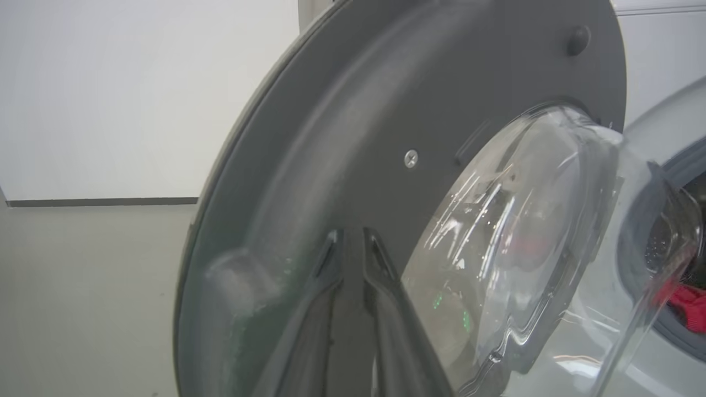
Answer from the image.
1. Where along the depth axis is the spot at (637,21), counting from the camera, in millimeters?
274 mm.
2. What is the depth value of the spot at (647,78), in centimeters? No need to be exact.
28 cm.
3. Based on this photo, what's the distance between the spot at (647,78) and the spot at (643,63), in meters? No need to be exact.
0.02 m.
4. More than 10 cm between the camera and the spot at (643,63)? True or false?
True.
